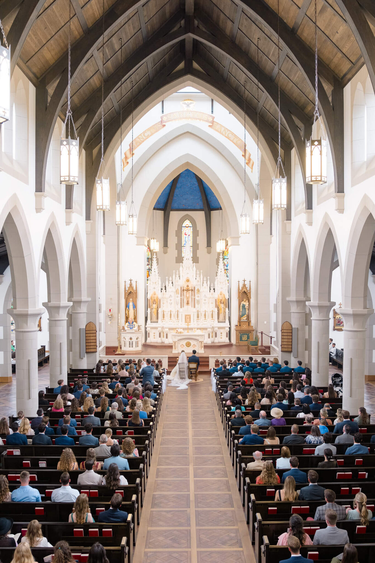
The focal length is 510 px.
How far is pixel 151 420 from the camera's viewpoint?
1145 centimetres

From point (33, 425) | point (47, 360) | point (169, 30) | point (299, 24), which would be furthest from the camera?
point (47, 360)

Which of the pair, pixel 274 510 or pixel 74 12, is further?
pixel 74 12

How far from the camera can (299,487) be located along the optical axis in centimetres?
743

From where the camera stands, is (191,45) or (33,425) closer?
(33,425)

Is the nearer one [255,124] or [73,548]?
[73,548]

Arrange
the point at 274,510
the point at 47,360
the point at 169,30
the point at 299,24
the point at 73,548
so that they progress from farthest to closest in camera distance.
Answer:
1. the point at 47,360
2. the point at 169,30
3. the point at 299,24
4. the point at 274,510
5. the point at 73,548

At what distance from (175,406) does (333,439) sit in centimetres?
717

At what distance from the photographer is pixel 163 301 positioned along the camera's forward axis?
27984 millimetres

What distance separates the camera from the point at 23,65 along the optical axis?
1188 centimetres

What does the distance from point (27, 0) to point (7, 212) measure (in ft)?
13.4

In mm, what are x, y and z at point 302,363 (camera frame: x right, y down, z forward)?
(4463, 3171, 19891)

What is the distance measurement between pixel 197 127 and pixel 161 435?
59.3 feet

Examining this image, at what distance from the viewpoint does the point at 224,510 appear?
8562 mm

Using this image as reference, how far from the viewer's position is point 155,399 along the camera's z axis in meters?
13.7

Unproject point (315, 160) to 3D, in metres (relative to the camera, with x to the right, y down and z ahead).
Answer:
(2.23, -2.10, 8.98)

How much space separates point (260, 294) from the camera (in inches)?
1055

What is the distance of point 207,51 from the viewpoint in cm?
1775

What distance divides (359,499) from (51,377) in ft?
39.3

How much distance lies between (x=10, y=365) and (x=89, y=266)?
546 cm

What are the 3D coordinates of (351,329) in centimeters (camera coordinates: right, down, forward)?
(410, 119, 1286)

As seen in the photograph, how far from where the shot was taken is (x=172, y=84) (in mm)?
18781

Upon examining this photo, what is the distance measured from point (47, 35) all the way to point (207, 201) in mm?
23420
